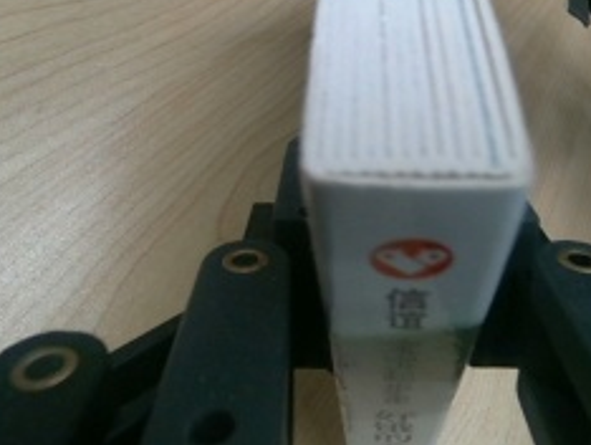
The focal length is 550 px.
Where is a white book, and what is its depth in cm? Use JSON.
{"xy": [417, 152], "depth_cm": 4.9}
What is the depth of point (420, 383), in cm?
7.7
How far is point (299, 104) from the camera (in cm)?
20.1
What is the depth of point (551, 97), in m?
0.321
